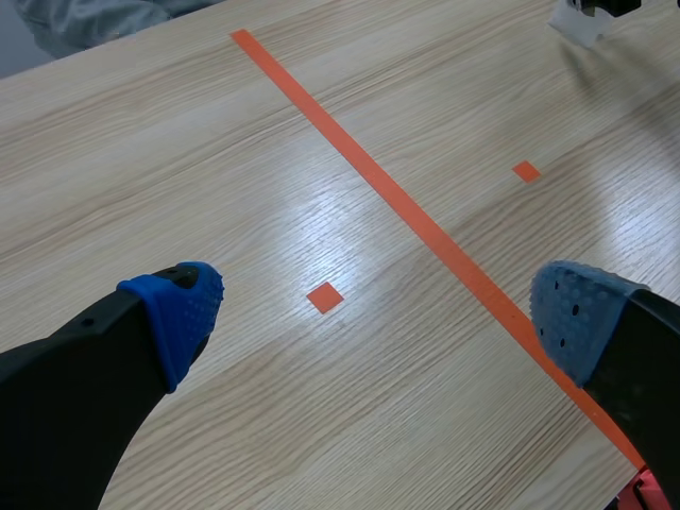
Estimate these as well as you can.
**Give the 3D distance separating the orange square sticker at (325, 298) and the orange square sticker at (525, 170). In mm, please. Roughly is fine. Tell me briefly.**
They're about 211 millimeters apart.

